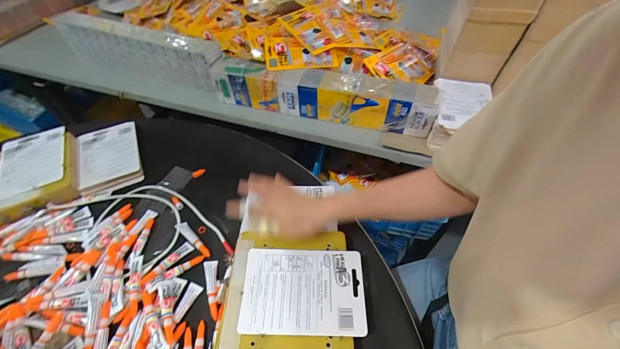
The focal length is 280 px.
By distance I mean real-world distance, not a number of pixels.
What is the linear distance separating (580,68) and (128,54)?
950mm

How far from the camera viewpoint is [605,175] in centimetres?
16.3

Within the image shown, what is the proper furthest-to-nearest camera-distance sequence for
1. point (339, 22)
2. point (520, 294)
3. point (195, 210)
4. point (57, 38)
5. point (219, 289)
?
point (57, 38) → point (339, 22) → point (195, 210) → point (219, 289) → point (520, 294)

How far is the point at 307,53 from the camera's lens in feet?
2.175

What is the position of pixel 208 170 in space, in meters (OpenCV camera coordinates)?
(-0.240, -0.010, 0.657)

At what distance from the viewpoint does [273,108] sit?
0.676m

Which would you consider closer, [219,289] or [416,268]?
[219,289]

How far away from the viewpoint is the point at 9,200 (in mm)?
502

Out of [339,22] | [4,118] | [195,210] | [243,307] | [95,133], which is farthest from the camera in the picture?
[4,118]

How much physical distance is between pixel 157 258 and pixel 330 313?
28.8 cm

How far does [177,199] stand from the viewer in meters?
0.524

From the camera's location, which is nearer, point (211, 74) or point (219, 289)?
point (219, 289)

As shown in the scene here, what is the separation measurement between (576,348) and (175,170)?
610mm

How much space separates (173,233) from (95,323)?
0.154 metres

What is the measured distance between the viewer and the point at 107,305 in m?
0.400

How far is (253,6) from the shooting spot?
3.309ft

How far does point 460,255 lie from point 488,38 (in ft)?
1.614

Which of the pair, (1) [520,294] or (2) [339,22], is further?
(2) [339,22]

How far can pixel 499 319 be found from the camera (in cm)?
21.7

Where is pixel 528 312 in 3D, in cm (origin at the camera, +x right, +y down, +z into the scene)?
(15.0, 9.4, 19.0)

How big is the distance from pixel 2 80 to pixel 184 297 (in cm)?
183.9

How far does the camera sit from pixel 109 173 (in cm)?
56.3

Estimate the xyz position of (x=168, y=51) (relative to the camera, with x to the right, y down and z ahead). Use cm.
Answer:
(-35.3, -30.9, 69.4)
